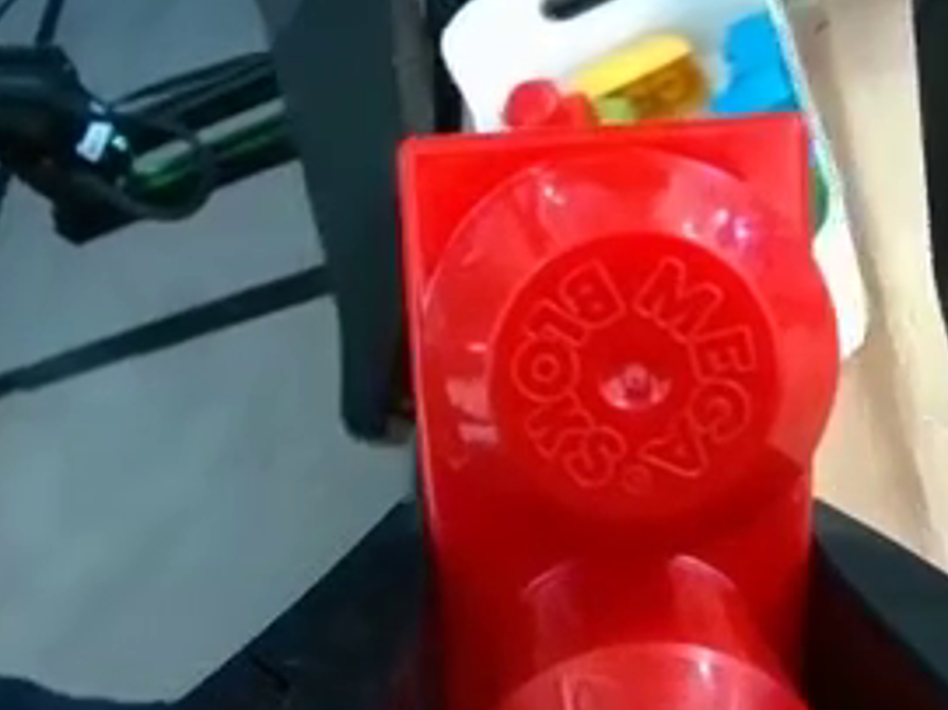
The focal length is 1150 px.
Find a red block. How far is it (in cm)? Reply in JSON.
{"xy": [624, 330], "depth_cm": 6.9}
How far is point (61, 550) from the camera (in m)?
1.872
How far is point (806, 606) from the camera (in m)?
0.090
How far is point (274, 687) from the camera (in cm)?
7.0
